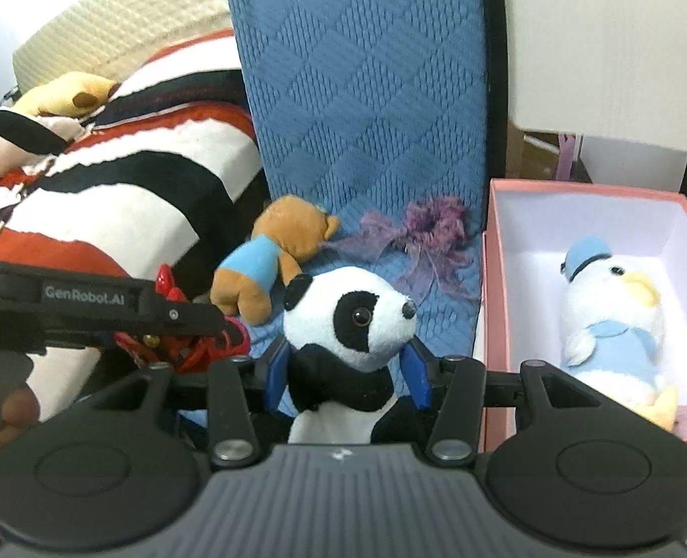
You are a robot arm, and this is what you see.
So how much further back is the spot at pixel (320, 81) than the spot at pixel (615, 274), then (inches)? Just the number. 5.9
